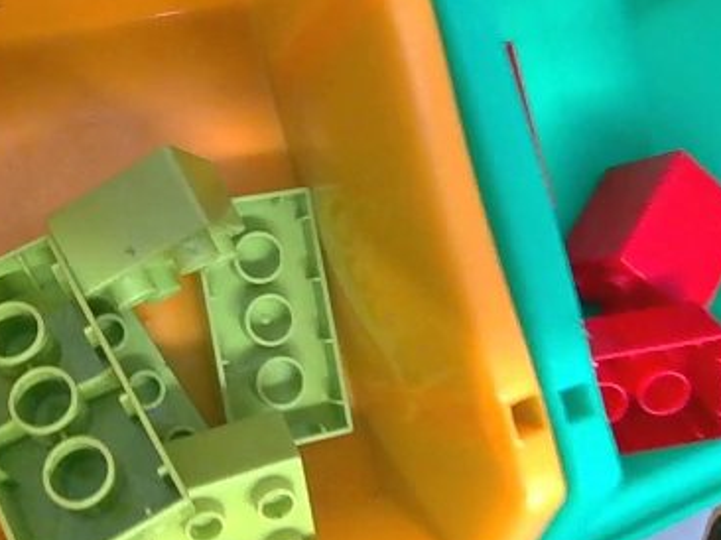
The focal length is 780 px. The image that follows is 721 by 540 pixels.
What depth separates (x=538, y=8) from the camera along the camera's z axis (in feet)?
0.800

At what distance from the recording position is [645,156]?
255 mm

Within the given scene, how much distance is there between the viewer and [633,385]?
0.205m

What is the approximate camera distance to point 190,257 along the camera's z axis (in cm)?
16.2

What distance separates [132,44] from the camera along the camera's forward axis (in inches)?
7.87

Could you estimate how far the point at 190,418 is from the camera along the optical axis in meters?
0.190

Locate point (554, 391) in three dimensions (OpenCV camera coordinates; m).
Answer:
(0.036, 0.023, 0.149)

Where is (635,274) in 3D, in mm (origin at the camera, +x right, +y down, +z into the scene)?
(74, 1, 216)

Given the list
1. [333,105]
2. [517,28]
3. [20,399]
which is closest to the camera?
[20,399]

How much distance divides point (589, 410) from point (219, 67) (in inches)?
5.07

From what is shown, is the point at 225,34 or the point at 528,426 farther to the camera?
the point at 225,34

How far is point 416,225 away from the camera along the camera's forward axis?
0.510 feet

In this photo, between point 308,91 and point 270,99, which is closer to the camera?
point 308,91

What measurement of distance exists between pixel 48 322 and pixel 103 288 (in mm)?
13

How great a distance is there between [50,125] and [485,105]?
0.111m

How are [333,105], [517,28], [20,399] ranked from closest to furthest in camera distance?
[20,399] → [333,105] → [517,28]

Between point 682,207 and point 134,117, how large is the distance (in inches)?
5.99

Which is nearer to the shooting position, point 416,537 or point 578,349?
point 578,349

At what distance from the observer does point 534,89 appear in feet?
0.793

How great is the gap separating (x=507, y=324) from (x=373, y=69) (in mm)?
56

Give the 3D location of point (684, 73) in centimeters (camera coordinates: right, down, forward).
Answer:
(9.9, -6.0, 24.1)

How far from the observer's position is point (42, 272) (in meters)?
0.159

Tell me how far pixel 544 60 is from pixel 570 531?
0.144 metres
